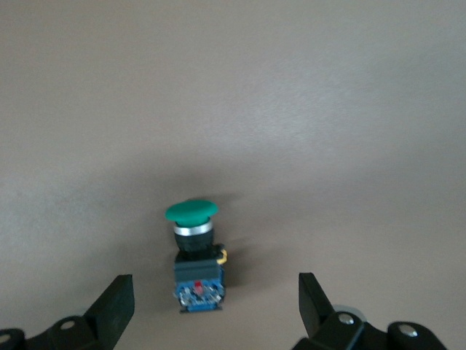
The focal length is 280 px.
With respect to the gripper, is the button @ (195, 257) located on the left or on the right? left
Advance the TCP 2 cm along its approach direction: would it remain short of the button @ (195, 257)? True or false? true
